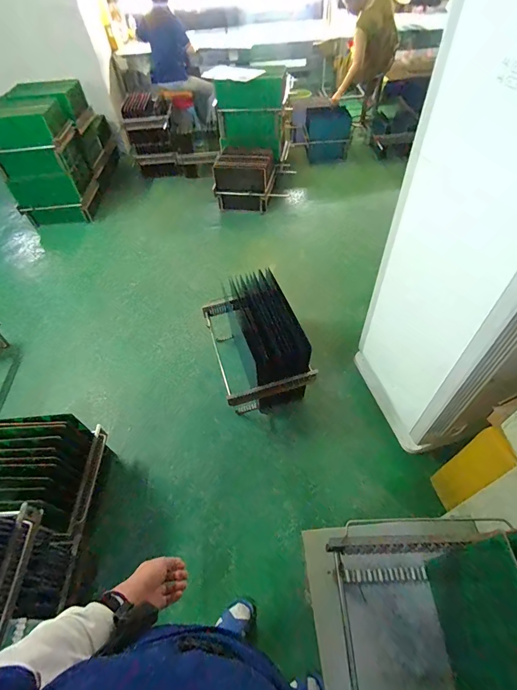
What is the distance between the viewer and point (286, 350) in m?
1.706

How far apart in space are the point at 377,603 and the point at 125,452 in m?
1.290

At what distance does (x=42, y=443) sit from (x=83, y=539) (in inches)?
15.26

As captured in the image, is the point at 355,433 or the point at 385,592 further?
the point at 355,433

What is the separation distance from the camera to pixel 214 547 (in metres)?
1.425

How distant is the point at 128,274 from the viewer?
2544mm

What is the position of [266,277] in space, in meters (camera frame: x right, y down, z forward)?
(0.046, -0.363, 1.862)

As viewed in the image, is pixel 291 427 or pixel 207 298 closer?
pixel 291 427

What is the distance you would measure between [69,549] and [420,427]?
1450 millimetres

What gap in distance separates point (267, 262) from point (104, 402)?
150.7 centimetres

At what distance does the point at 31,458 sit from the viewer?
1276mm

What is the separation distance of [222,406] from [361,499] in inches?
31.43

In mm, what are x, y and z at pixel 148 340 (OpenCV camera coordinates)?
(-676, -25, 2122)

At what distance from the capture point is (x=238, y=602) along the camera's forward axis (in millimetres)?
1295

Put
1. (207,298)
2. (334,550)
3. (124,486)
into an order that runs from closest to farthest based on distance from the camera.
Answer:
(334,550)
(124,486)
(207,298)

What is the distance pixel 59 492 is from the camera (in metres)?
1.300

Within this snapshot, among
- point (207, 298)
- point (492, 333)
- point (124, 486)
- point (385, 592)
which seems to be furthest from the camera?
point (207, 298)

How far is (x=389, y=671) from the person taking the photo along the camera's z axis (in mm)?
777

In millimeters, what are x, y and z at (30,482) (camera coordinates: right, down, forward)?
(-822, 494, 1238)

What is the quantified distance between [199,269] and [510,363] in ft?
6.205

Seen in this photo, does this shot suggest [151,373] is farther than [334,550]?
Yes

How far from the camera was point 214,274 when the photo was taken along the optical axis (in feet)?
7.919

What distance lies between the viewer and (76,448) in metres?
1.386
